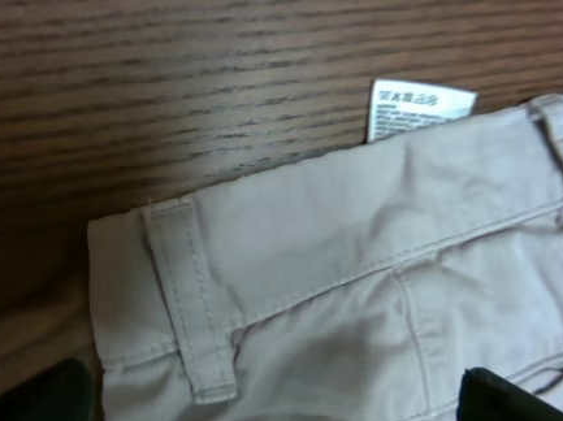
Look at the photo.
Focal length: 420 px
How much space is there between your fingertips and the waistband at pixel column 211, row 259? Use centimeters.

4.6 cm

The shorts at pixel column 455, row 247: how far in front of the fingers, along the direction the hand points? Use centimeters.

6.2 cm

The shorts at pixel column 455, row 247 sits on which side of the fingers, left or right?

Right

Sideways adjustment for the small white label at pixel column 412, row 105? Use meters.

0.045 m to the right

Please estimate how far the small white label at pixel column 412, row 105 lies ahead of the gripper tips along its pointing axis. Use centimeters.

7.1 cm

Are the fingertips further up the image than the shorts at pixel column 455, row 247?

No

